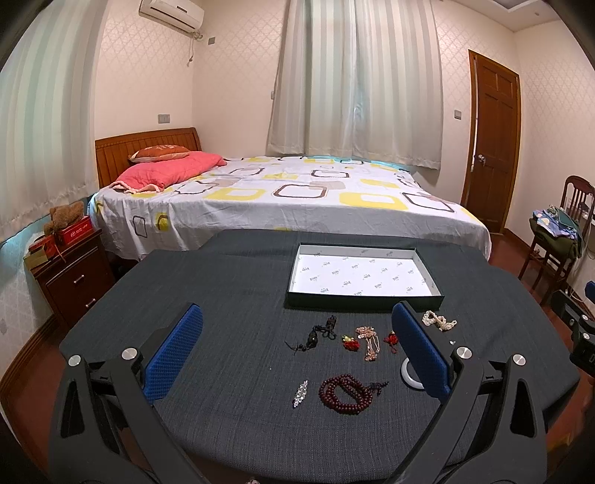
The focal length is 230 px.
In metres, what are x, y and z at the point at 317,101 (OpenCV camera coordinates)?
(0.168, -1.228, 1.757)

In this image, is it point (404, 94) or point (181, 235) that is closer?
point (181, 235)

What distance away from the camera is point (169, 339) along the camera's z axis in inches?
3.03

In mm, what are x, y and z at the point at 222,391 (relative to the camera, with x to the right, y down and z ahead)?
(-109, 216, 265)

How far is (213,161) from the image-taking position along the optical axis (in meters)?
1.610

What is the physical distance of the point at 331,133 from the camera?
1.887 metres

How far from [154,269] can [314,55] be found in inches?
81.44

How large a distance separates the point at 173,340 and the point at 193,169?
1.554 meters

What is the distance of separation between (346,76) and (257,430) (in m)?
2.230

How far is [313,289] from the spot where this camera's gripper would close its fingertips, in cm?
36.1

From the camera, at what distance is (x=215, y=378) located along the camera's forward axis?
28.3cm

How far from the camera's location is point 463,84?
1.445 m

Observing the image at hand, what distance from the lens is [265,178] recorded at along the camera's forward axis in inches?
48.48

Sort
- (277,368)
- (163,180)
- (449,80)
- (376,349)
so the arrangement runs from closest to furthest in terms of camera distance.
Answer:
(277,368), (376,349), (163,180), (449,80)

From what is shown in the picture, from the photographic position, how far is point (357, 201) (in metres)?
0.825

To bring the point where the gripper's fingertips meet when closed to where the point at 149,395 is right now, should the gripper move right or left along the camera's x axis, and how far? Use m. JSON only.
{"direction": "left", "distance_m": 0.052}

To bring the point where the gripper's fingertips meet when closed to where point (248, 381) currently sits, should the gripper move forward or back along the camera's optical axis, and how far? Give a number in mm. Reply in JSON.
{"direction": "forward", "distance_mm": 155}

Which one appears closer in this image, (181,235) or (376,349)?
(376,349)

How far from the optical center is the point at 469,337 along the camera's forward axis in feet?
1.057

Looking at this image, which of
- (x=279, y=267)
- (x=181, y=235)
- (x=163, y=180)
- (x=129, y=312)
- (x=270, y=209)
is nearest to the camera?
(x=129, y=312)

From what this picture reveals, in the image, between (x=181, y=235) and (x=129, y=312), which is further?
(x=181, y=235)

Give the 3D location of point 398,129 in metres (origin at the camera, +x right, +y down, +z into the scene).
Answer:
(0.893, -0.992, 1.737)

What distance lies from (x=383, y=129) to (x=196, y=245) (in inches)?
70.27

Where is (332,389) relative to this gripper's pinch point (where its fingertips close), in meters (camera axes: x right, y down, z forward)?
(0.048, 0.174, 0.139)

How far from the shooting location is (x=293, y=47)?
1.553 m

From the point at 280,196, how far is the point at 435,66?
207.5cm

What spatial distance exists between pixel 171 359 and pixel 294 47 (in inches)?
92.43
